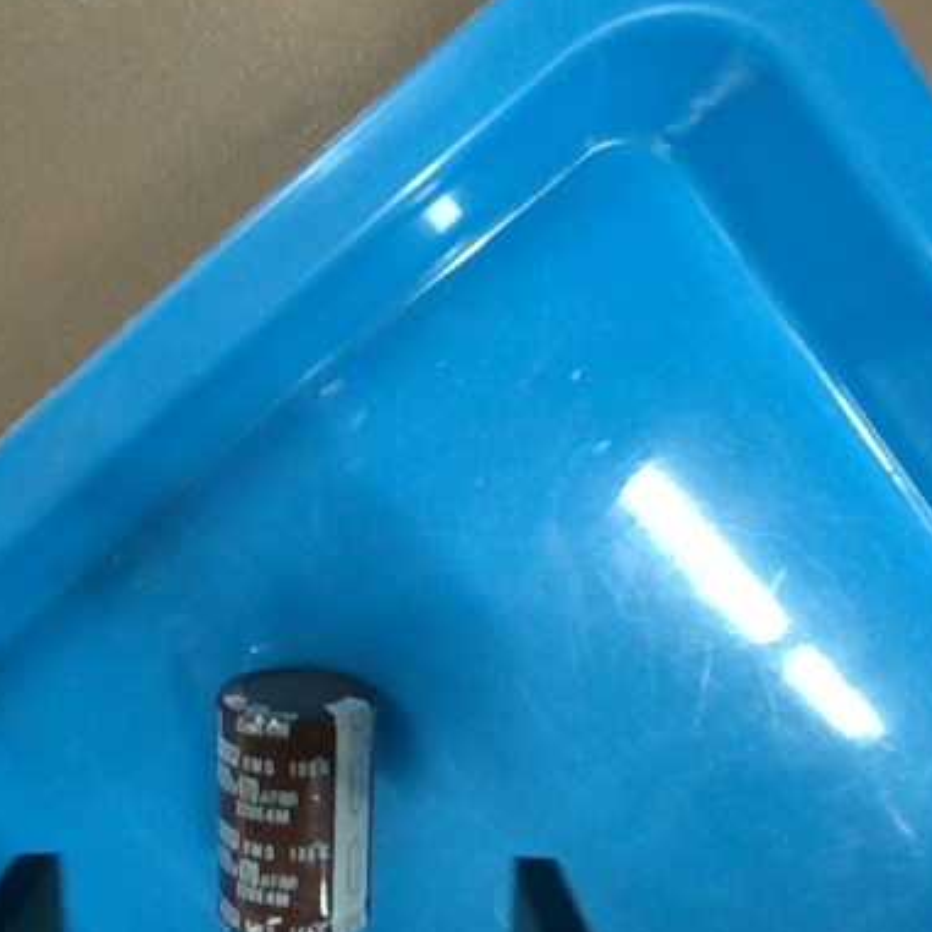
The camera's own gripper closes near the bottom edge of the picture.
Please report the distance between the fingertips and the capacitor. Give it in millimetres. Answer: 21 mm.
